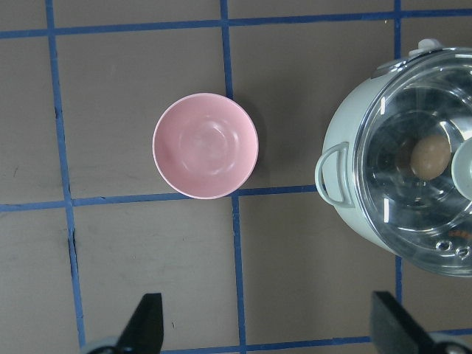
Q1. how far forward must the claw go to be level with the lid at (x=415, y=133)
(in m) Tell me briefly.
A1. Estimated 0.292 m.

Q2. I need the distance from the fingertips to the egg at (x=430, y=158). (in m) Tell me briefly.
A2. Something like 0.356 m.

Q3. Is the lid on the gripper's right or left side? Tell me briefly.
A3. From what I can see, right.

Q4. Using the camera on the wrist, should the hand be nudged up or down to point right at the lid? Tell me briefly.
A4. Up in the wrist-cam view.

